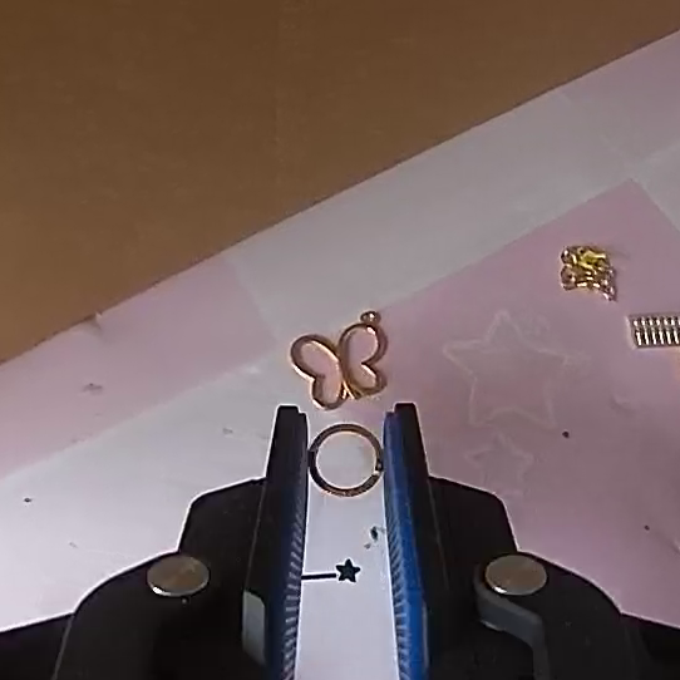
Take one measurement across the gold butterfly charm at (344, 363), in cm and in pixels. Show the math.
Physical size ≈ 1.7 cm
Edges: (305, 378), (386, 348)
Size in pixels = sqrt((386 - 305)^2 + (378 - 348)^2) = 86 px
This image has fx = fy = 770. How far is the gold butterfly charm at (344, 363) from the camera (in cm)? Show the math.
Depth = focal length * physical size / size in pixels = 770 * 1.7 / 86 = 15.2 cm
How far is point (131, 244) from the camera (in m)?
0.140
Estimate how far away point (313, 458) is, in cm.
14.0
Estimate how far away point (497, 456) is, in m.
0.143
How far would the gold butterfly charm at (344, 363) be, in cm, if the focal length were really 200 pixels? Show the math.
Depth = focal length * physical size / size in pixels = 200 * 1.7 / 86 = 4.0 cm
